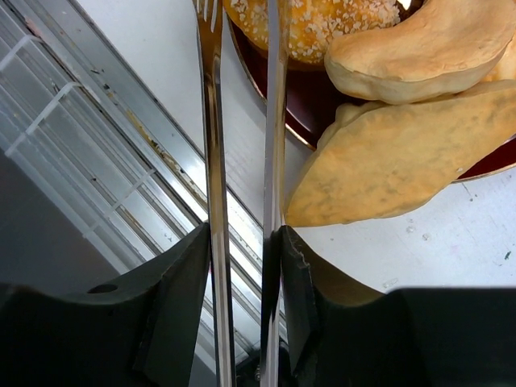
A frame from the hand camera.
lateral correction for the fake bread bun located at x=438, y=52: right
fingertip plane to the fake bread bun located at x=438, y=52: 7.1 centimeters
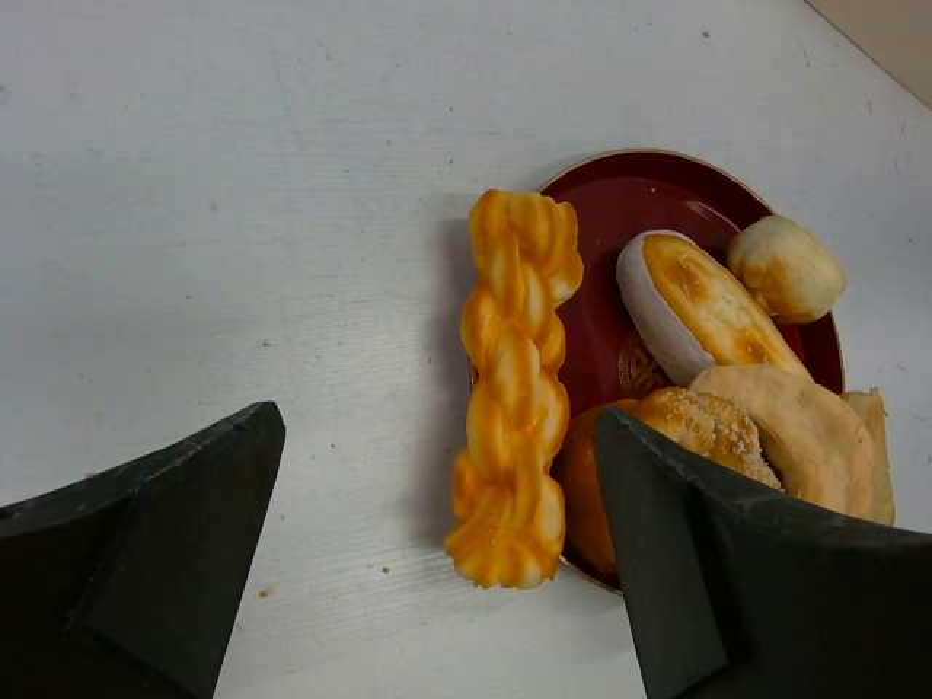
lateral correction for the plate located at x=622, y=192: right
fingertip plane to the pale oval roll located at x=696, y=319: 16.3 centimeters
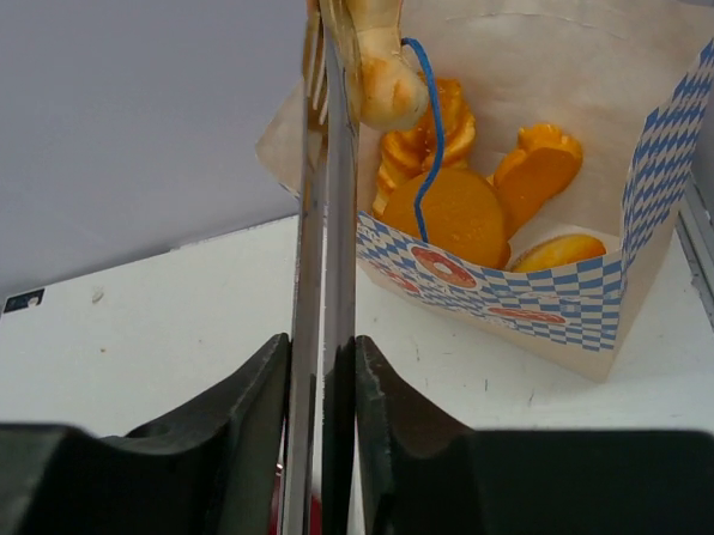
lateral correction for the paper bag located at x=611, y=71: right
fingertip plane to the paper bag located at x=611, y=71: 26.5 centimeters
